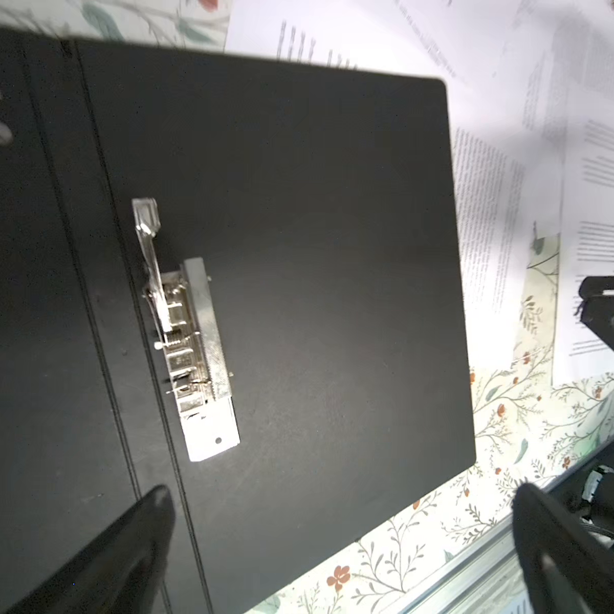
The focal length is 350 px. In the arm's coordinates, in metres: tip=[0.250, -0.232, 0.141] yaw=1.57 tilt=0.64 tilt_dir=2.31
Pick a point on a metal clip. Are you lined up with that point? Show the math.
Metal clip: at (179, 297)
Spot straight below the gripper: (234, 389)
Gap right in the picture ≈ -0.028 m
Gap up in the picture ≈ 0.051 m
Picture right, in the arm's axes = (cos(yaw), sin(yaw)) = (cos(1.57), sin(1.57)) = (0.001, 1.000)
Picture up, in the arm's axes = (-sin(yaw), cos(yaw)) = (-1.000, 0.001)
Move = gap right × picture right + gap up × picture up = -0.028 × (0.001, 1.000) + 0.051 × (-1.000, 0.001) = (-0.051, -0.028) m
Target = tip + move = (0.250, -0.232) + (-0.051, -0.028) = (0.199, -0.260) m
Distance to move = √((-0.051)² + (-0.028)²) = 0.058 m
Lined up (within 0.02 m)? 0.058 ≥ 0.02, so no
